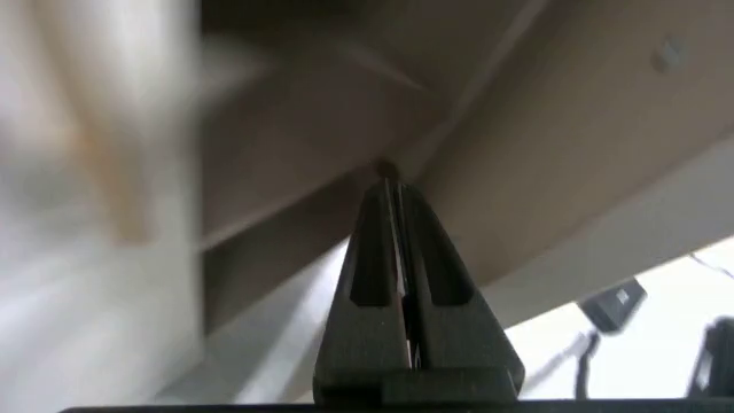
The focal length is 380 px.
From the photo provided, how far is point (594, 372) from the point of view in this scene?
86.1 centimetres

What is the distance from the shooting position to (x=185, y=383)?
1.908 ft

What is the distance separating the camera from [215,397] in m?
0.594

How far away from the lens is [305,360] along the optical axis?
672mm

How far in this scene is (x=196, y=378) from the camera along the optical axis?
0.594m

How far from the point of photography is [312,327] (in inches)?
27.91

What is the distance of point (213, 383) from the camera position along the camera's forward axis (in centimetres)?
59.7

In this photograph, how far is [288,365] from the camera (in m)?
0.657
